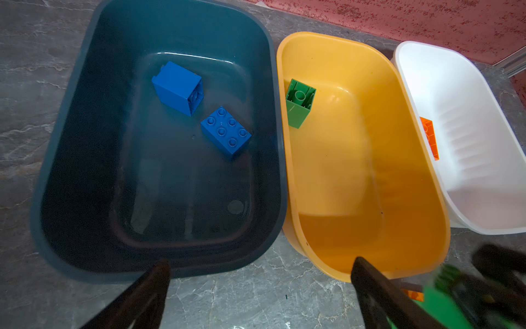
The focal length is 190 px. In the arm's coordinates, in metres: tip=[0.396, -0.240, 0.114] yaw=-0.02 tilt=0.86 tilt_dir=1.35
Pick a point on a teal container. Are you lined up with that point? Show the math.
Teal container: pixel (141, 194)
Spot straight below the gripper: (247, 262)
Error right in the image ~ -0.095 m
Error up in the image ~ 0.053 m
Image right, in the arm's axes = (cos(yaw), sin(yaw)) = (cos(-0.02), sin(-0.02)) = (1.000, -0.020)
Image up, in the arm's axes = (-sin(yaw), cos(yaw)) = (0.020, 1.000)
Move = error right * image right + error up * image up = -0.095 * (1.000, -0.020) + 0.053 * (0.020, 1.000) = (-0.094, 0.055) m
Goal = tip + move = (0.396, -0.240) + (-0.094, 0.055) = (0.302, -0.185) m
Length of the move = sqrt((-0.094)**2 + 0.055**2) = 0.109 m
Lined up (within 0.02 m)? 0.109 >= 0.02, so no
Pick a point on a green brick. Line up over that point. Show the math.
Green brick: pixel (300, 93)
Spot straight below the gripper: (247, 262)
Error right in the image ~ 0.063 m
Error up in the image ~ 0.164 m
Image right, in the arm's axes = (cos(yaw), sin(yaw)) = (cos(-0.02), sin(-0.02)) = (1.000, -0.020)
Image up, in the arm's axes = (-sin(yaw), cos(yaw)) = (0.020, 1.000)
Move = error right * image right + error up * image up = 0.063 * (1.000, -0.020) + 0.164 * (0.020, 1.000) = (0.066, 0.163) m
Goal = tip + move = (0.396, -0.240) + (0.066, 0.163) = (0.462, -0.077) m
Length of the move = sqrt(0.066**2 + 0.163**2) = 0.176 m
Lined up already (within 0.02 m)? 0.176 >= 0.02, so no
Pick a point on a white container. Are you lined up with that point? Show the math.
White container: pixel (450, 96)
Spot straight below the gripper: (247, 262)
Error right in the image ~ 0.343 m
Error up in the image ~ 0.221 m
Image right, in the arm's axes = (cos(yaw), sin(yaw)) = (cos(-0.02), sin(-0.02)) = (1.000, -0.020)
Image up, in the arm's axes = (-sin(yaw), cos(yaw)) = (0.020, 1.000)
Move = error right * image right + error up * image up = 0.343 * (1.000, -0.020) + 0.221 * (0.020, 1.000) = (0.347, 0.214) m
Goal = tip + move = (0.396, -0.240) + (0.347, 0.214) = (0.743, -0.026) m
Length of the move = sqrt(0.347**2 + 0.214**2) = 0.408 m
Lined up (within 0.02 m)? 0.408 >= 0.02, so no
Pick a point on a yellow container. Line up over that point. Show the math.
Yellow container: pixel (366, 202)
Spot straight below the gripper: (247, 262)
Error right in the image ~ 0.163 m
Error up in the image ~ 0.055 m
Image right, in the arm's axes = (cos(yaw), sin(yaw)) = (cos(-0.02), sin(-0.02)) = (1.000, -0.020)
Image up, in the arm's axes = (-sin(yaw), cos(yaw)) = (0.020, 1.000)
Move = error right * image right + error up * image up = 0.163 * (1.000, -0.020) + 0.055 * (0.020, 1.000) = (0.164, 0.052) m
Goal = tip + move = (0.396, -0.240) + (0.164, 0.052) = (0.560, -0.188) m
Length of the move = sqrt(0.164**2 + 0.052**2) = 0.172 m
Lined up already (within 0.02 m)? 0.172 >= 0.02, so no
